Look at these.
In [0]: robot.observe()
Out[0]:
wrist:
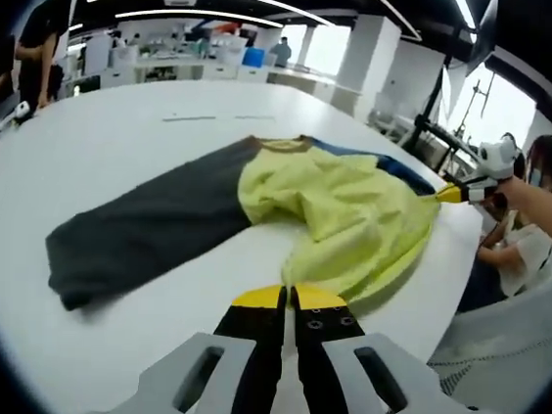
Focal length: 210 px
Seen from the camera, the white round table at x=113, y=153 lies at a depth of 264 mm.
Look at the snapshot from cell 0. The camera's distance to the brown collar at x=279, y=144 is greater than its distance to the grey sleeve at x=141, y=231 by 207 mm.
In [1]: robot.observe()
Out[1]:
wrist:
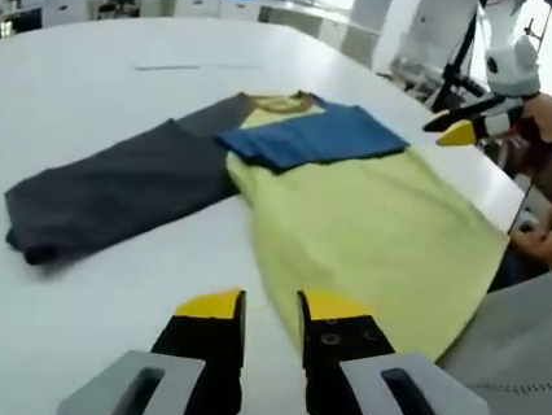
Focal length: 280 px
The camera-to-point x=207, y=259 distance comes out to 210 mm.
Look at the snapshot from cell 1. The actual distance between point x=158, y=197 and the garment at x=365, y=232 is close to 203 mm.
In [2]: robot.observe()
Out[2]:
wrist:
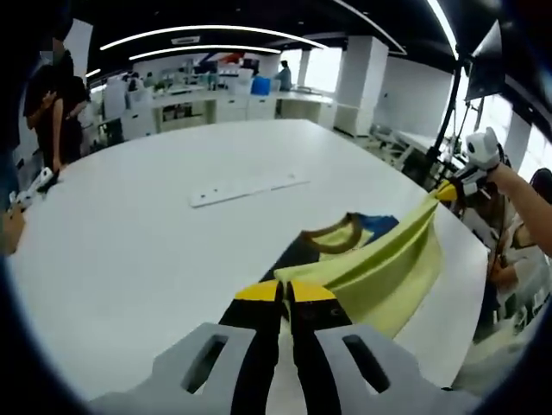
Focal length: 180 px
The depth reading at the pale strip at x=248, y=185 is 417 mm.
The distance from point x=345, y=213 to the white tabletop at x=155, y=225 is 390 mm.
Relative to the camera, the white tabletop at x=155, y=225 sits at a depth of 282 mm.
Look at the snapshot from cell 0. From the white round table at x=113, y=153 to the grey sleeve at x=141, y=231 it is 205 mm.
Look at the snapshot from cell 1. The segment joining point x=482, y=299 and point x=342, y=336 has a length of 262 mm.
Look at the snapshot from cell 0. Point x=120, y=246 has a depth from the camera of 150 mm.
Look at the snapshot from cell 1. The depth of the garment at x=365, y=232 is 269 mm.
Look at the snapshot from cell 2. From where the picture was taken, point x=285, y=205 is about 378 mm away.
